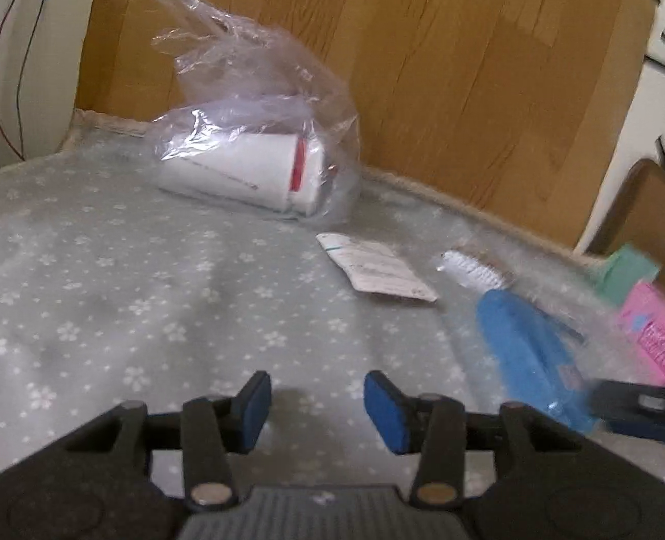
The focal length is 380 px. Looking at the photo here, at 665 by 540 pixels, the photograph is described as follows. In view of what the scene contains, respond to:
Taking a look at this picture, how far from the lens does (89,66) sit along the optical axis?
36.8 cm

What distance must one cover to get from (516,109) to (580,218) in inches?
8.13

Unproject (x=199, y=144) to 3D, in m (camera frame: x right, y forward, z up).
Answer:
(-0.120, 0.314, 0.114)

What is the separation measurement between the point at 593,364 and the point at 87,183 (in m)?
0.498

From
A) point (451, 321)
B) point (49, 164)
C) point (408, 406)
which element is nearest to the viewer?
point (408, 406)

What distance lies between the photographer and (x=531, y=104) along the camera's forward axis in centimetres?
40.1

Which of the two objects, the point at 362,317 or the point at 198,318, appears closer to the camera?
the point at 198,318

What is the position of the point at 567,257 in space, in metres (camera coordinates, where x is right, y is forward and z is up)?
(0.358, 0.494, 0.022)

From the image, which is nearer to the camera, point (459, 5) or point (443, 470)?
point (443, 470)

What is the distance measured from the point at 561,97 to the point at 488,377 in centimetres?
40.3

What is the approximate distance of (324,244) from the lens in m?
0.312

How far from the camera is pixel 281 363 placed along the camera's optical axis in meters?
0.178

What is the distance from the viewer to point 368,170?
447mm

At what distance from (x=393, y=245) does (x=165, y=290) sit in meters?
0.241

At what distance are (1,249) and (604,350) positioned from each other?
1.744 feet

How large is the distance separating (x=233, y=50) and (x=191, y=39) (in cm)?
4.7

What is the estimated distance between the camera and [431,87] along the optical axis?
39.9cm

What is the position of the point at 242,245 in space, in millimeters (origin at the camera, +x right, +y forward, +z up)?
(-67, 274, 19)

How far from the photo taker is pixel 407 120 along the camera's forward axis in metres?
0.423

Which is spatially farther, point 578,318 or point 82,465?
point 578,318

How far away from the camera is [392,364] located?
0.663 feet

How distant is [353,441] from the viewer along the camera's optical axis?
0.485 feet

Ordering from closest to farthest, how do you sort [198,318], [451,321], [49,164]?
1. [198,318]
2. [451,321]
3. [49,164]
